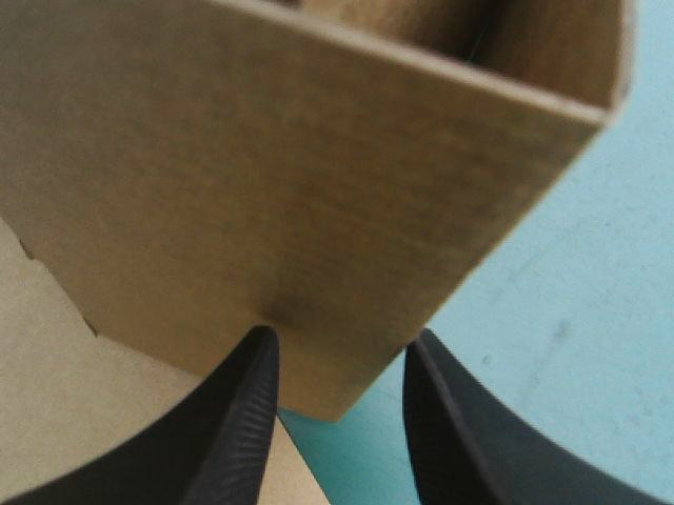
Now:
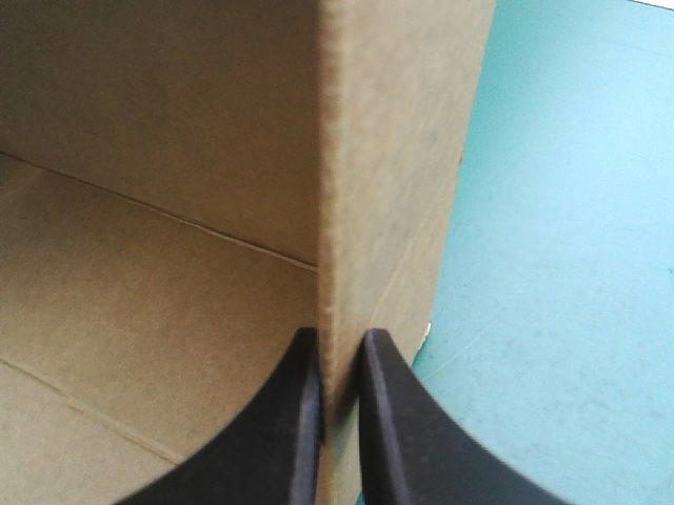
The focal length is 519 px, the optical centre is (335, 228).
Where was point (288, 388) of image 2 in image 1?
on the gripper
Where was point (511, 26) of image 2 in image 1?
out of view
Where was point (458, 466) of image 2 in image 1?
on the gripper
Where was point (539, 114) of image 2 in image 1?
out of view
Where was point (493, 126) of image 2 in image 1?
out of view
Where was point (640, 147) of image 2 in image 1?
out of view
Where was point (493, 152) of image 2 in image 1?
out of view
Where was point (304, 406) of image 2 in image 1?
on the gripper
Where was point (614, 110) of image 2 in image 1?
out of view
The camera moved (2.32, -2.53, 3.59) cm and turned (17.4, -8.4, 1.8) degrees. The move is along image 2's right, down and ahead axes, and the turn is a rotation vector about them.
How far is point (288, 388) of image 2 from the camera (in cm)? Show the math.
Same point in image 1: it moves with the camera, so can't triangulate
Depth ~ 8.9 cm
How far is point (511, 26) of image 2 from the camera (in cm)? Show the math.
Same point in image 1: out of view, so can't triangulate
Depth ~ 37.7 cm
